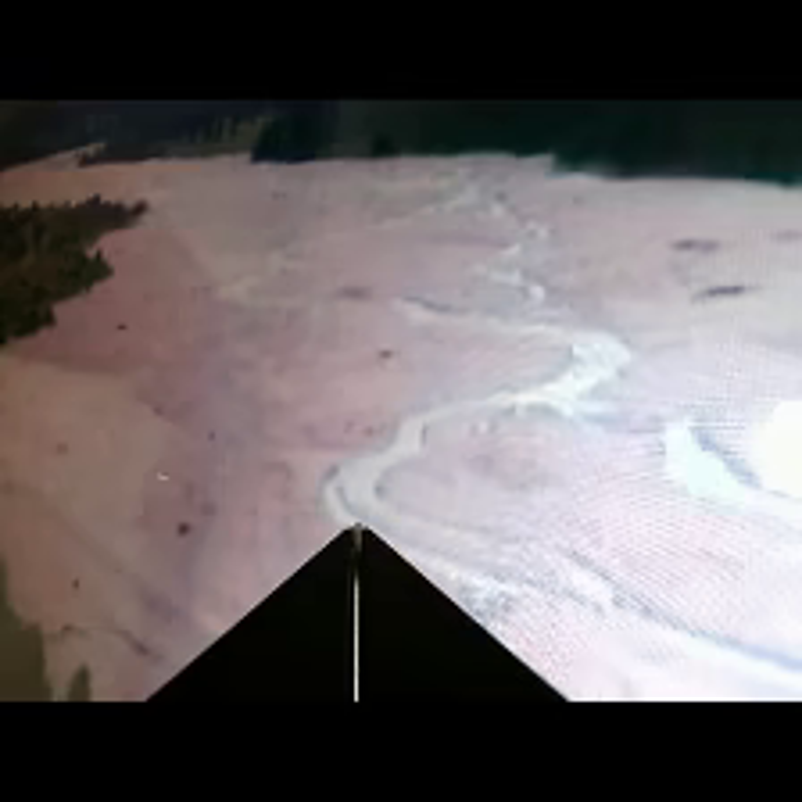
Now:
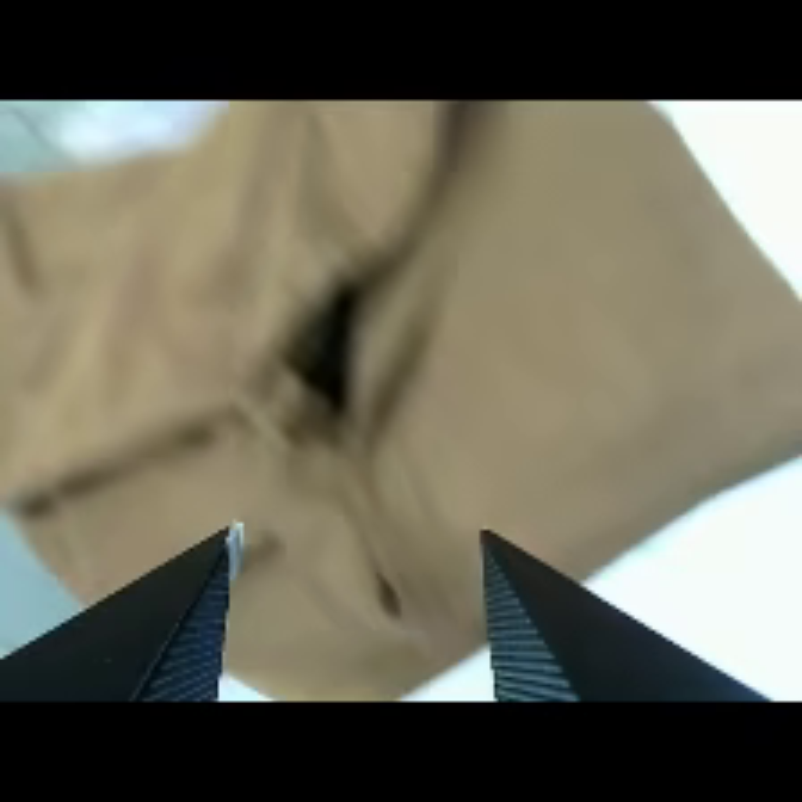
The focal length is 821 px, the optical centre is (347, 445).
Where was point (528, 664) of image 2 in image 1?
on the gripper
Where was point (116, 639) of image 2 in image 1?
on the gripper
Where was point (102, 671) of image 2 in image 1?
on the gripper
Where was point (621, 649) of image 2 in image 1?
on the gripper
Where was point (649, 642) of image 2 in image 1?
on the gripper
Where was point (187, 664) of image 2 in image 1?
on the gripper
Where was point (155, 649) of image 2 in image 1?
on the gripper
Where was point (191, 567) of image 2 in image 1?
on the gripper
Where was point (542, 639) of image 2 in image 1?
on the gripper
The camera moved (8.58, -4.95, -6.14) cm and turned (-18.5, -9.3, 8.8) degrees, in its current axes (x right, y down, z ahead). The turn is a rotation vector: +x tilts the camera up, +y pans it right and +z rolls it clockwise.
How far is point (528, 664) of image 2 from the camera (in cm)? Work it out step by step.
In image 1: it moves with the camera, so can't triangulate
Depth by eye ≈ 13.5 cm
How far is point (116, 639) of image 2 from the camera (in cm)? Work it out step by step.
In image 1: it moves with the camera, so can't triangulate
Depth by eye ≈ 11.4 cm
